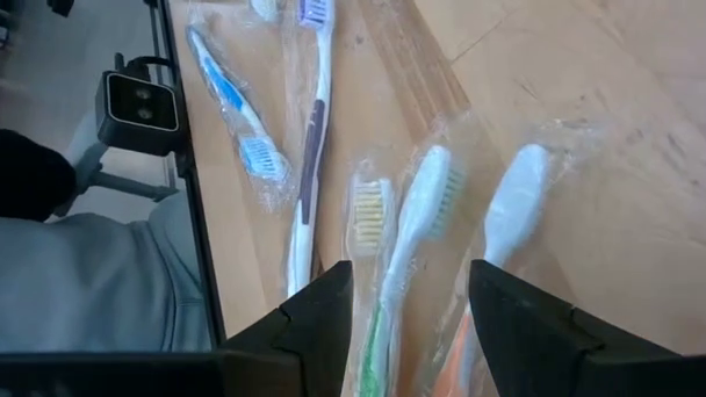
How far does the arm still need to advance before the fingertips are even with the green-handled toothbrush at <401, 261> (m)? 0.014 metres
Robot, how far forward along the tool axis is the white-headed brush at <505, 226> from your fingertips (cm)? 0.6 centimetres
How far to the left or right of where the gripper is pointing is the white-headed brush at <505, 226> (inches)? 1.1 inches right
